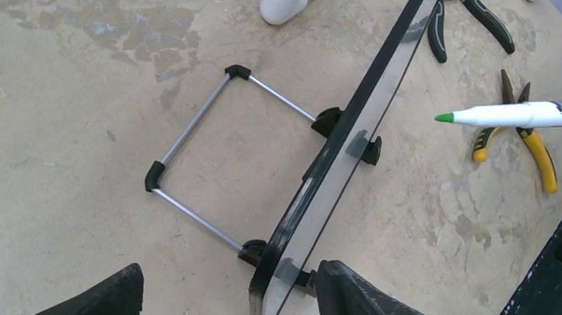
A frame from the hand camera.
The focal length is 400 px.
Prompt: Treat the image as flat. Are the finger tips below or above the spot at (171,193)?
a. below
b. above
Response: a

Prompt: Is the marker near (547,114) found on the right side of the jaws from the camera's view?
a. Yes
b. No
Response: a

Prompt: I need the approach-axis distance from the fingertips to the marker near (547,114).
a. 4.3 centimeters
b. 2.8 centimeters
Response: a

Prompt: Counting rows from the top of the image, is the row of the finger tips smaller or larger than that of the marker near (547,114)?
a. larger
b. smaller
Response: a

